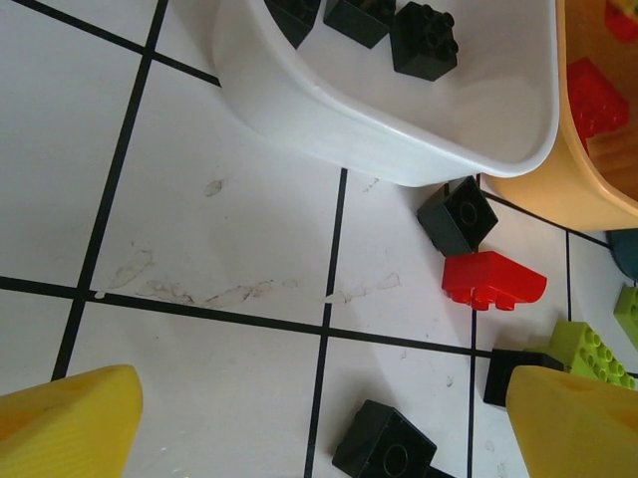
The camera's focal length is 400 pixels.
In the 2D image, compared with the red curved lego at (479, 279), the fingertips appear lower.
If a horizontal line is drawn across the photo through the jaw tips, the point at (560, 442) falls below it.
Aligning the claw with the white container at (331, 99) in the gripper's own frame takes 0.3 centimetres right and 5.8 centimetres up.
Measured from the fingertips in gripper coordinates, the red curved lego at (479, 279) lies 8.1 centimetres right, 3.4 centimetres down and 10.2 centimetres forward.
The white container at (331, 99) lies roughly 8.3 centimetres from the fingertips.
